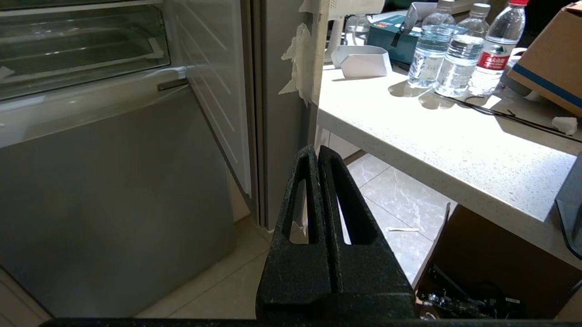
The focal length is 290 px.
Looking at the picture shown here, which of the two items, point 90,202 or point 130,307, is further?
point 130,307

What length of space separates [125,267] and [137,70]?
1.979 ft

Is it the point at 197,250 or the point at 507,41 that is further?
the point at 197,250

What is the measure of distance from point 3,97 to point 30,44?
120 mm

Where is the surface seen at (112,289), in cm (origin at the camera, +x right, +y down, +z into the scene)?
(-57.1, 39.5, 91.5)

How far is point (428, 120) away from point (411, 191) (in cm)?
110.0

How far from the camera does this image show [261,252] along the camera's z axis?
1256mm

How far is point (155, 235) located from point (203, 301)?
0.35 m

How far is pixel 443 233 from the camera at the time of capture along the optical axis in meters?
1.10

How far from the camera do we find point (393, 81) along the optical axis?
0.74 meters

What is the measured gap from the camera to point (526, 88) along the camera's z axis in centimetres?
66.1

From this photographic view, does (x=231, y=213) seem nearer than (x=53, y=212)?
No

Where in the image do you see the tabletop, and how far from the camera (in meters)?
(454, 136), 0.541 meters

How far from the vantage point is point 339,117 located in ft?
1.90

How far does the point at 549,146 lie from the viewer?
1.725 feet

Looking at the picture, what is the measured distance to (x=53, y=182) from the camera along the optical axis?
25.89 inches

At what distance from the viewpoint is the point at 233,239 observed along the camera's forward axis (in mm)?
1201

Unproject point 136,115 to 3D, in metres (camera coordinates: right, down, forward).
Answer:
(-0.382, -0.120, 0.710)
